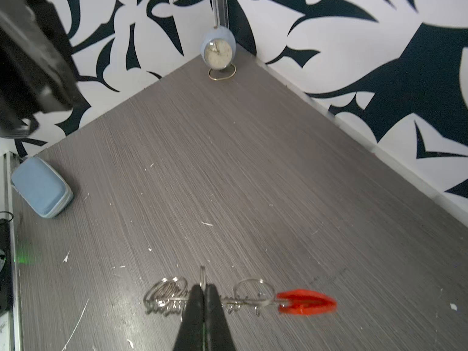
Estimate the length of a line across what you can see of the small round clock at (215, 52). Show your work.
True span ≈ 8.5 cm
Edge pixels: (200, 53), (235, 52)
Span in pixels = √((235 - 200)² + (53 - 52)²) = 35 px
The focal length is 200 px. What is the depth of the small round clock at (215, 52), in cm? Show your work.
Depth = focal length · true span / span in pixels = 200 · 8.5 / 35 = 48.6 cm
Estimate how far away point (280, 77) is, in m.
0.547
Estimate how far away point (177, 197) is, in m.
0.423
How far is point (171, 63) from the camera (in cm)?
66.5
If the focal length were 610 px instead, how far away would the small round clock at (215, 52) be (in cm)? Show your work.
Depth = focal length · true span / span in pixels = 610 · 8.5 / 35 = 148.1 cm
